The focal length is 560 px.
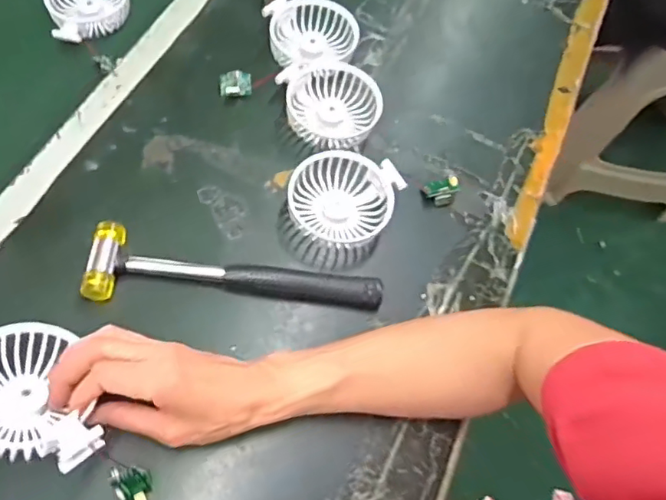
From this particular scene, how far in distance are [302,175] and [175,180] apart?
116 millimetres

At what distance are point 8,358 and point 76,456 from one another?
0.291ft

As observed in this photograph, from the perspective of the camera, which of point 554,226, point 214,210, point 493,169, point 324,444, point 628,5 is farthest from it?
point 554,226

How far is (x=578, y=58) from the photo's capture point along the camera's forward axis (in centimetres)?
64.0

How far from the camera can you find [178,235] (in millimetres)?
477

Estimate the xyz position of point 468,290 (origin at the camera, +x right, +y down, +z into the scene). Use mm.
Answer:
(115, 34, 502)

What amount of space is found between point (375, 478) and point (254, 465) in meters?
0.09

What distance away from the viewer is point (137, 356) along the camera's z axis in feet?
1.18

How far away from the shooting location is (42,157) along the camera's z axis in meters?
0.49

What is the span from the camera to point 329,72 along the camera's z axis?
55.1 centimetres

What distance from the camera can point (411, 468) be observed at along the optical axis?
1.413ft

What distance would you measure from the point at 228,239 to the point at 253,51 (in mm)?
217

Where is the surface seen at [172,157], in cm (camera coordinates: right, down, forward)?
(-15.0, -8.6, 50.5)

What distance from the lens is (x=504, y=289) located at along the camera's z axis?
50.7cm

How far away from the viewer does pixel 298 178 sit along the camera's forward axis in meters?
0.51

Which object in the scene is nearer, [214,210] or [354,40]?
[214,210]

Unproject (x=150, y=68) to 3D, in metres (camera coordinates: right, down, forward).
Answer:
(-0.187, -0.186, 0.550)

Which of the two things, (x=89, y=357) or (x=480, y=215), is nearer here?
(x=89, y=357)

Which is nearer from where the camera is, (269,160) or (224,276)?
(224,276)

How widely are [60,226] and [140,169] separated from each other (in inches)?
3.39

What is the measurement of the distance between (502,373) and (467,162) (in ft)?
0.77

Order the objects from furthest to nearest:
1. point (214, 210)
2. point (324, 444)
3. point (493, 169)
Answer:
point (493, 169) > point (214, 210) > point (324, 444)

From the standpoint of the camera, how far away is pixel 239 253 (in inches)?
18.77
